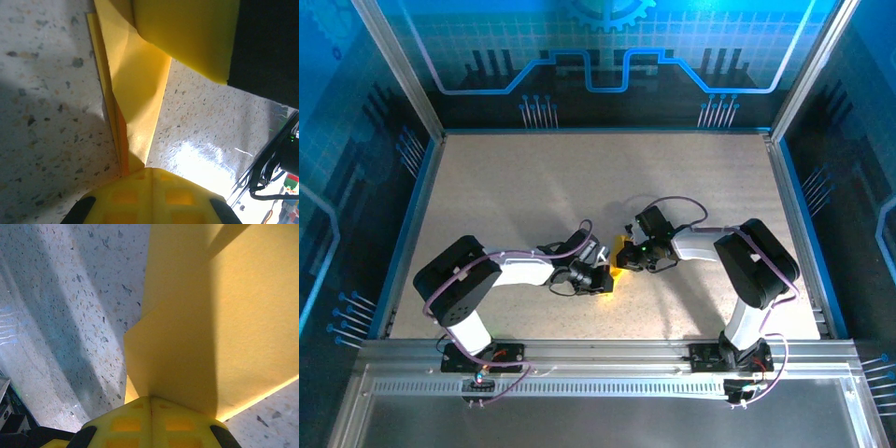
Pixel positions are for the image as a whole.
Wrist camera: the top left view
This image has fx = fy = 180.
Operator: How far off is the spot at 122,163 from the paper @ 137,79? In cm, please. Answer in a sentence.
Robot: That's roughly 3.9 cm.
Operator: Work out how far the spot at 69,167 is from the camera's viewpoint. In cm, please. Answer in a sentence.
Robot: The camera is 6.9 cm from the spot at 69,167.
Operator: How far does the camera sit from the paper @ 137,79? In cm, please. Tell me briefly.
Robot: Estimated at 7.3 cm.
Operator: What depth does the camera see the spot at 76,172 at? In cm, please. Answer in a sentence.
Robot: It's about 7.1 cm away.
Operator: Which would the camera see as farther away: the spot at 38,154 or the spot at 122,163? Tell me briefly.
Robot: Farther: the spot at 122,163
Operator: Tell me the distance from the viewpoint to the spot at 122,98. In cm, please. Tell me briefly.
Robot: Approximately 7.1 cm.
